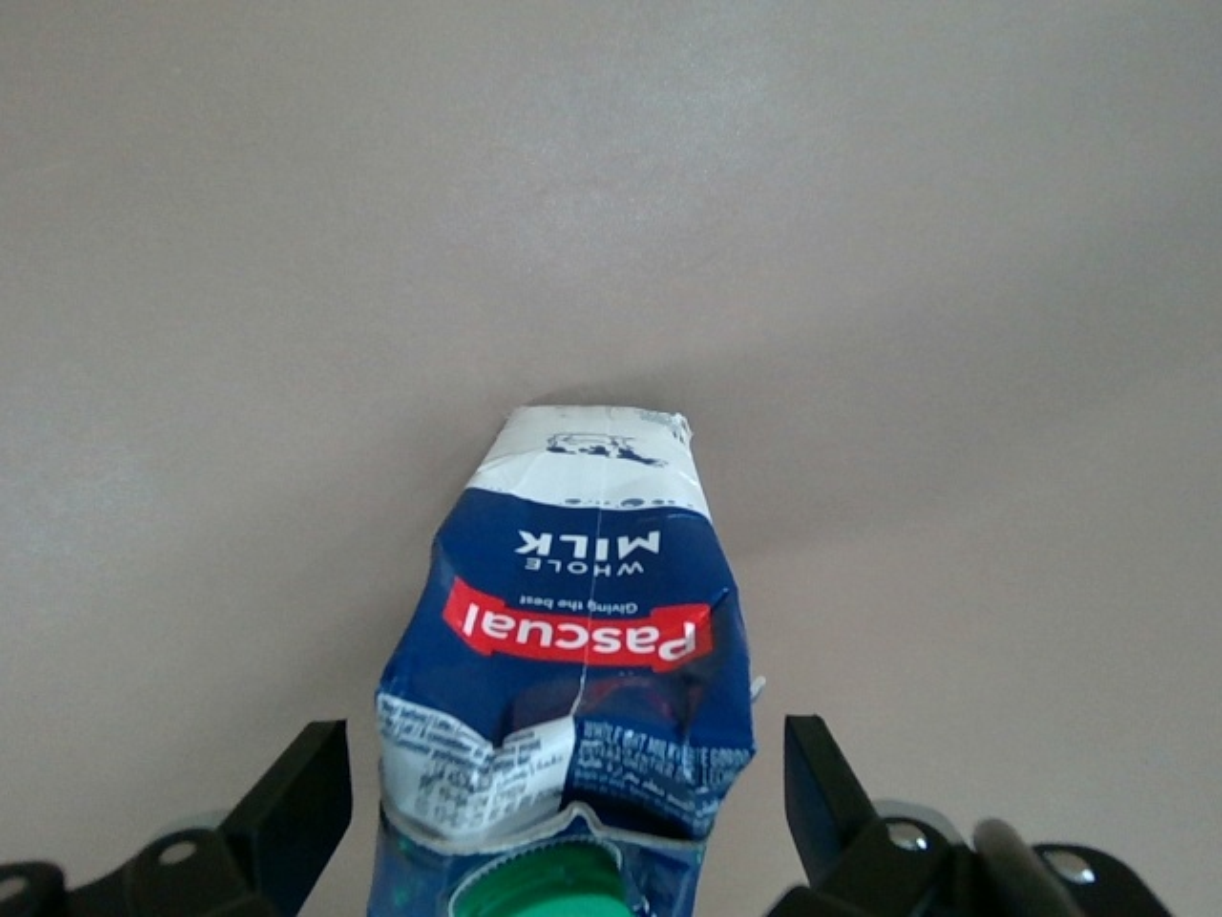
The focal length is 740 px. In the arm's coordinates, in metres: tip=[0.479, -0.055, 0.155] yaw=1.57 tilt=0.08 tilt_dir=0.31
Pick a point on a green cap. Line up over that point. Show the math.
Green cap: at (554, 883)
Going straight down, the gripper lands at: (566, 730)
Offset right in the picture ≈ -0.001 m
Offset up in the picture ≈ -0.003 m
Picture right, in the arm's axes = (cos(yaw), sin(yaw)) = (cos(1.57), sin(1.57)) = (0.001, 1.000)
Picture up, in the arm's axes = (-sin(yaw), cos(yaw)) = (-1.000, 0.001)
Move = offset right * picture right + offset up * picture up = -0.001 * (0.001, 1.000) + (-0.003) * (-1.000, 0.001) = (0.003, -0.001) m
New position = tip + move = (0.479, -0.055) + (0.003, -0.001) = (0.482, -0.056) m
Distance to move = sqrt(0.003^2 + (-0.001)^2) = 0.003 m
Lined up already (within 0.02 m)? 0.003 < 0.02, so yes
